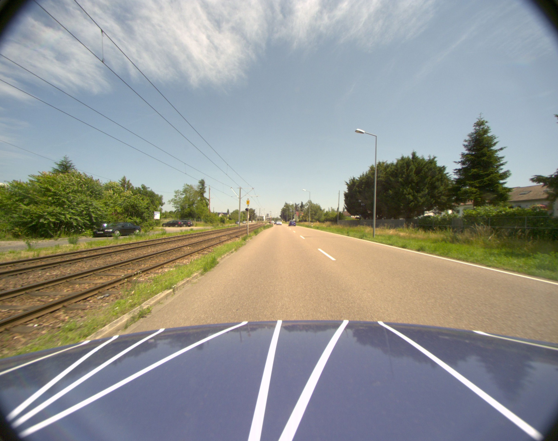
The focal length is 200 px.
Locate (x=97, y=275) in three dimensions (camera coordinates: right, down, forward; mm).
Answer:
(-5419, 1571, 5805)

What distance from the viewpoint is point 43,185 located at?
1442 cm

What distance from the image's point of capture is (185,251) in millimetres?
10764

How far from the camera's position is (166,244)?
42.3 ft

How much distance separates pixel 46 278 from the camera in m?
5.62

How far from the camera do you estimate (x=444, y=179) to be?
24.3m

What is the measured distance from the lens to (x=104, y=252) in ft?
32.6

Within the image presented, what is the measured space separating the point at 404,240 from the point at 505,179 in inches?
616

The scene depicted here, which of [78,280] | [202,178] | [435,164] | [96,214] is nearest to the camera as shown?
[78,280]

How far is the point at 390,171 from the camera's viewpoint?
2653cm

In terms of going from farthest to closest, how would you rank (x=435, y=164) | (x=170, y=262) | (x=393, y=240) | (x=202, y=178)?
1. (x=202, y=178)
2. (x=435, y=164)
3. (x=393, y=240)
4. (x=170, y=262)

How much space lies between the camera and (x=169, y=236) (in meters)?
17.7

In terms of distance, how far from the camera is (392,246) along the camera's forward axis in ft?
37.9

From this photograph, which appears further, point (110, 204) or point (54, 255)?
point (110, 204)

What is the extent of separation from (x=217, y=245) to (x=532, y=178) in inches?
762

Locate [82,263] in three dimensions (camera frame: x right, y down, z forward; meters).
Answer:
(-7.41, 1.52, 7.33)

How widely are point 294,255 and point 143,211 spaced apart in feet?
81.1

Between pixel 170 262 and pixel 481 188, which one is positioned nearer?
pixel 170 262

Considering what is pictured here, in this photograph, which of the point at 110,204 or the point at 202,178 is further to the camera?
the point at 202,178

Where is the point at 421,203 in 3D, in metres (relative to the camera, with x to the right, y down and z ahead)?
(17.54, -2.43, 24.30)

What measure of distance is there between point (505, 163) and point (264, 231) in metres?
27.4

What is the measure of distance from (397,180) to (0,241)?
121 feet

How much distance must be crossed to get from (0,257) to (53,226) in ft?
29.5
